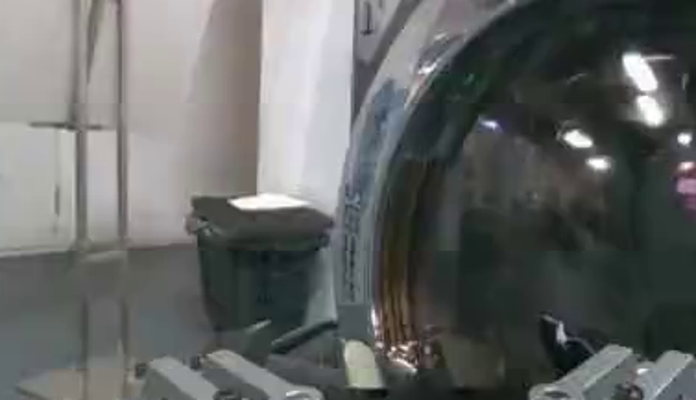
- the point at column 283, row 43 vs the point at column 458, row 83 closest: The point at column 458, row 83.
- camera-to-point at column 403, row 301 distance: 53 centimeters.
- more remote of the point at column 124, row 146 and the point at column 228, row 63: The point at column 228, row 63.
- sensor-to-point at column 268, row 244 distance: 180 centimeters.
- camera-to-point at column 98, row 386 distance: 158 centimeters.
